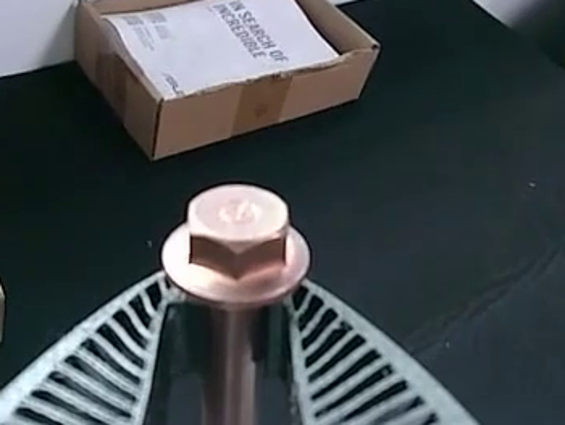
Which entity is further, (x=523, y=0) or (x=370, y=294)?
(x=523, y=0)

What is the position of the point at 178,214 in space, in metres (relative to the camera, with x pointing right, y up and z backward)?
(-0.064, -0.001, -0.453)

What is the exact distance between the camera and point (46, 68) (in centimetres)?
50.8

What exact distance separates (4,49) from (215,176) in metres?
0.164

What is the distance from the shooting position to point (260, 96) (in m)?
0.499

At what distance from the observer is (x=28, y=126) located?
46.8 centimetres

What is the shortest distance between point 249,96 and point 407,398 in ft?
1.351

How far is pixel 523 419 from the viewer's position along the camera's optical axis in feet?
1.385

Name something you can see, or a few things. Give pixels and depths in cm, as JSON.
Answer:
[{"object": "copper bolt", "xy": [231, 324], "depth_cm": 11.8}]

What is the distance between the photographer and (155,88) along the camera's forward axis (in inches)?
17.80

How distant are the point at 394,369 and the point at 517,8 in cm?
88.1

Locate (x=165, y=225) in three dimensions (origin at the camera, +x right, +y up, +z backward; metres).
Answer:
(-0.071, -0.008, -0.444)

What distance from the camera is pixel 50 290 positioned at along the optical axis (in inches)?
15.56

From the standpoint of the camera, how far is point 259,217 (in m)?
0.118

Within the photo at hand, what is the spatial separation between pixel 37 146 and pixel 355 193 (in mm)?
211

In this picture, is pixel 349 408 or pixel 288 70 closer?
pixel 349 408

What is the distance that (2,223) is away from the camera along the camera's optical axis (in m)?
0.413

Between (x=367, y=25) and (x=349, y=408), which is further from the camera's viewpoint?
(x=367, y=25)
